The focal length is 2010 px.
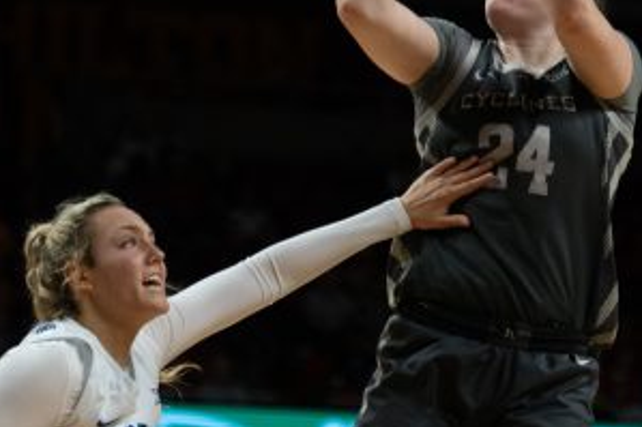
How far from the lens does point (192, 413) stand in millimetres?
13914

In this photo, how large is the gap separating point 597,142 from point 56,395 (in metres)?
1.25

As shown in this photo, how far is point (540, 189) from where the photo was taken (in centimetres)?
420

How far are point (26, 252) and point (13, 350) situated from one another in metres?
0.44

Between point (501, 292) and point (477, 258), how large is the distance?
96 millimetres

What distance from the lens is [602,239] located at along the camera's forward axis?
14.0 ft

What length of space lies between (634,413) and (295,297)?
341 cm

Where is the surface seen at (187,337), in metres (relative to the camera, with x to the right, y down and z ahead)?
(-0.30, 0.29, 4.63)

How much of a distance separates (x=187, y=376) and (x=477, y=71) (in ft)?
37.0

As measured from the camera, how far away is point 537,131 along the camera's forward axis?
166 inches

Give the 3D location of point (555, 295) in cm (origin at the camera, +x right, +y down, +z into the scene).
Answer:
(49, 17, 418)

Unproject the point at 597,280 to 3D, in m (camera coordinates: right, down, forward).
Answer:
(0.59, 0.14, 4.27)

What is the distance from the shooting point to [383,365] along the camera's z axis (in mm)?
4246

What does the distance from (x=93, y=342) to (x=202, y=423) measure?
9.75m

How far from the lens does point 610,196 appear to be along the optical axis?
4.28 m

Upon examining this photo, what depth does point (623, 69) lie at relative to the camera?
4.20m

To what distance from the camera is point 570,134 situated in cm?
423

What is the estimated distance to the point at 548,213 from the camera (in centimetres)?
418
